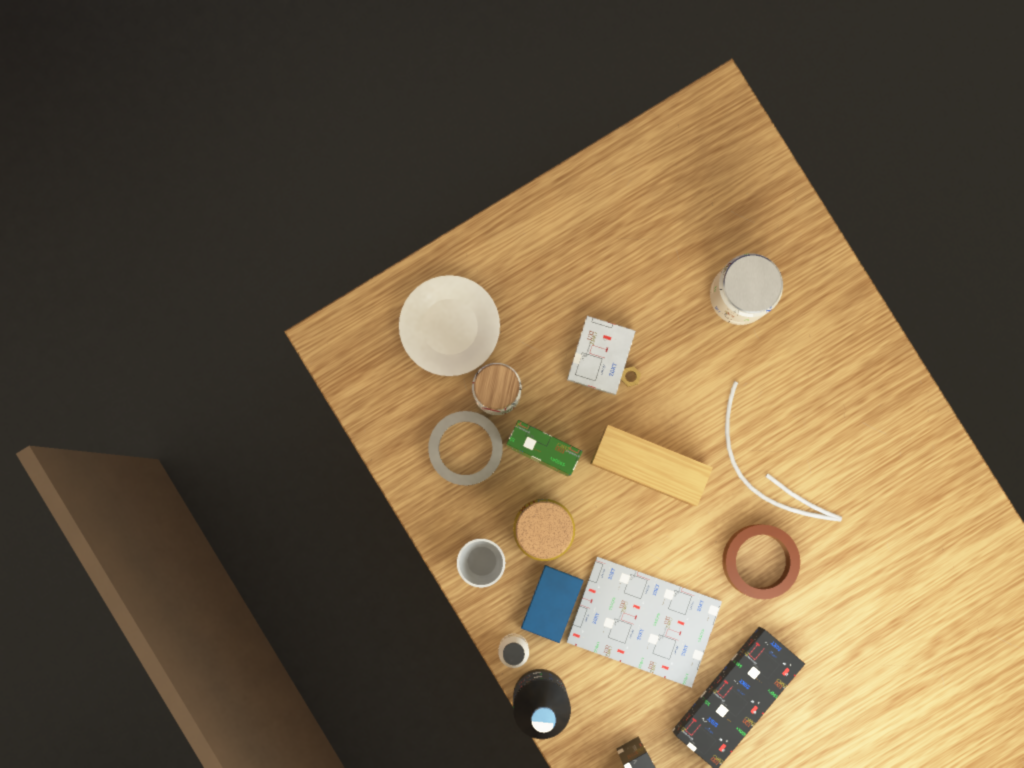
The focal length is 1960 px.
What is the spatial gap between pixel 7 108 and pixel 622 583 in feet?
4.876

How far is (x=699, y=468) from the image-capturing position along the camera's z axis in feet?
8.857

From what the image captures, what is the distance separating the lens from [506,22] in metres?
3.486

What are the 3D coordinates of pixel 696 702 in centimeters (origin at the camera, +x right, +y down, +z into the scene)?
(25.9, 44.7, 274.9)

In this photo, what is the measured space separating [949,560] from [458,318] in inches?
30.52

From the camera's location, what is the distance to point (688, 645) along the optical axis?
275.6 centimetres

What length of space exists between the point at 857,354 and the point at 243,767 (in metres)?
1.029

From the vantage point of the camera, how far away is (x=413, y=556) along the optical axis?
343.2 centimetres

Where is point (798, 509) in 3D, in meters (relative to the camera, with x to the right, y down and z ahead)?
(0.405, 0.178, 2.772)

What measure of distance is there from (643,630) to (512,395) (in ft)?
1.288

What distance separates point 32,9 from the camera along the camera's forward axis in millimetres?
3487

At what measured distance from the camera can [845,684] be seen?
2763 millimetres

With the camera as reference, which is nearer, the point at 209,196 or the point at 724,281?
the point at 724,281

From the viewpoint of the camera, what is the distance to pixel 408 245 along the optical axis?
3.463 metres

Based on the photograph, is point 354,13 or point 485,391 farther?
point 354,13

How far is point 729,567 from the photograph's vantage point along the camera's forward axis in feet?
8.937
